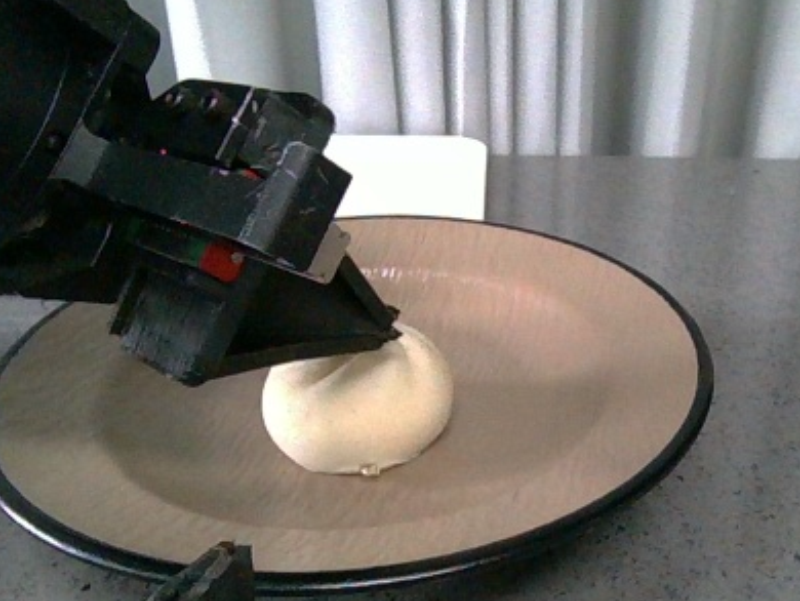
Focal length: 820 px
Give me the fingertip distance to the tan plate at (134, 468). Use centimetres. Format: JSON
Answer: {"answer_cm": 18.2}
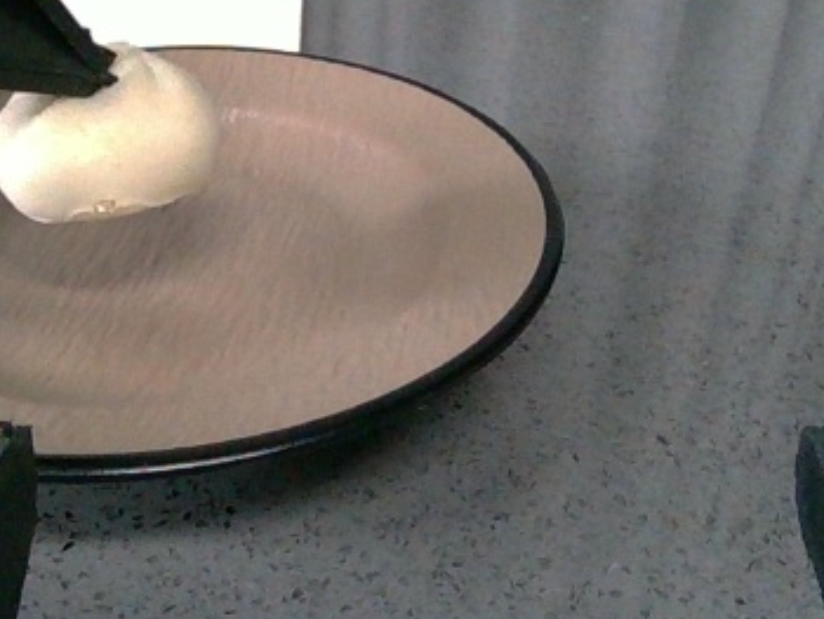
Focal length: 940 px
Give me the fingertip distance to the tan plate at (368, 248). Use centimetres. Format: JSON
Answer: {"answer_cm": 19.0}
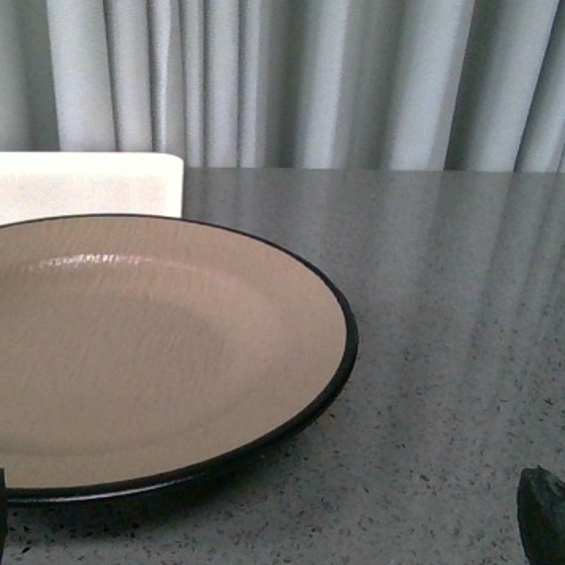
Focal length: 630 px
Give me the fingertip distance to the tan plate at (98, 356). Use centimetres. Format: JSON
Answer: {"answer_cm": 20.2}
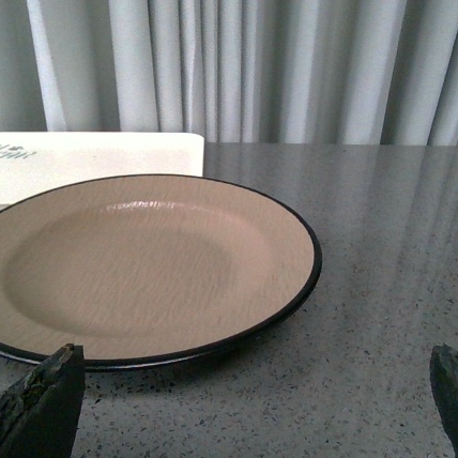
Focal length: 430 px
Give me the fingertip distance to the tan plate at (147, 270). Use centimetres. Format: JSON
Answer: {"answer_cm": 20.3}
